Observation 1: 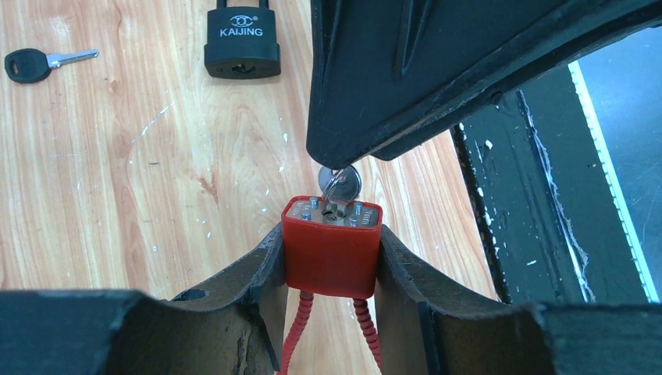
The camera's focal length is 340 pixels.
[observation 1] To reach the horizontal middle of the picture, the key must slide right.
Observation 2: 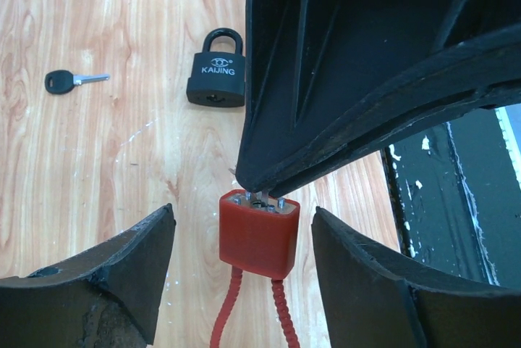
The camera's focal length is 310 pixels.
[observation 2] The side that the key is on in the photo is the left.
